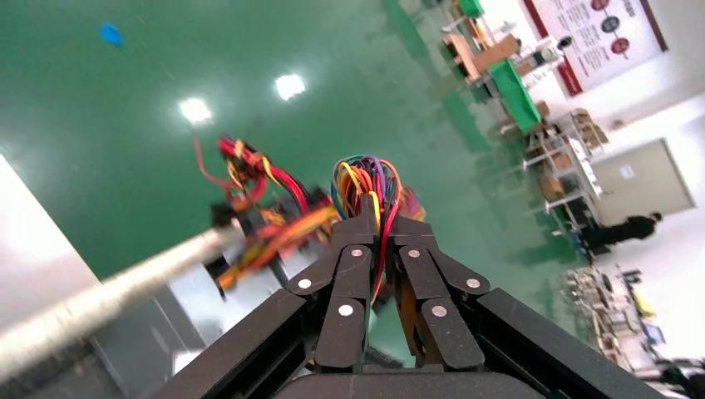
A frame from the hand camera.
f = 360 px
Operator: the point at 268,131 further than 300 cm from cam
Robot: Nope
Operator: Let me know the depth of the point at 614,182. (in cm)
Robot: Roughly 579.5 cm
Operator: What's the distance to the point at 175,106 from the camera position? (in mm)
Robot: Roughly 1452 mm
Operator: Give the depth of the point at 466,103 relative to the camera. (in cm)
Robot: Roughly 511.6 cm
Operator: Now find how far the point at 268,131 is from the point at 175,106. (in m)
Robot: Roughly 0.473 m
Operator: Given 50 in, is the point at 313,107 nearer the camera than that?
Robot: Nope
